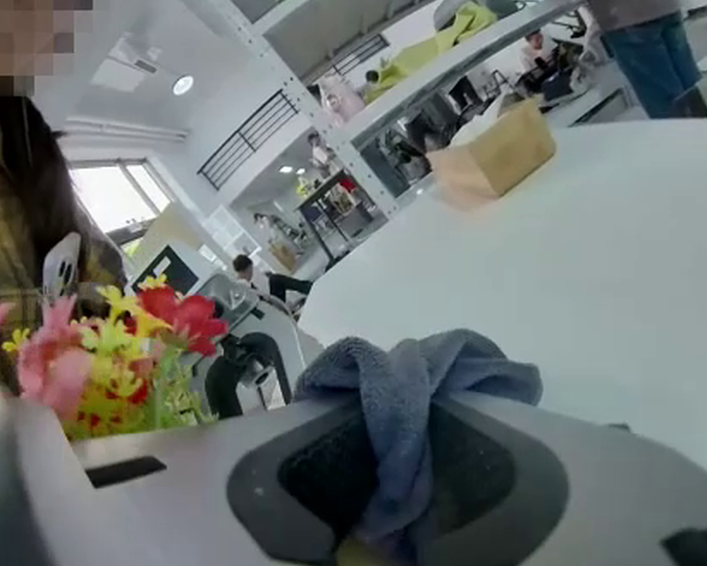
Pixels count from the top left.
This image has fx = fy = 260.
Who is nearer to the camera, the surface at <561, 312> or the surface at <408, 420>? the surface at <408, 420>
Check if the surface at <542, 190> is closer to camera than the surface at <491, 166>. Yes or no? yes
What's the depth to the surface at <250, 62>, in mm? 5150 mm
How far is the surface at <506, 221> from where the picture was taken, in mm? 250 mm
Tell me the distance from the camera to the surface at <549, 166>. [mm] 255 mm
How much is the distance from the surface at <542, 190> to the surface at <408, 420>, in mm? 287 mm
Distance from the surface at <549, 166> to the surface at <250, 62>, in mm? 7753 mm
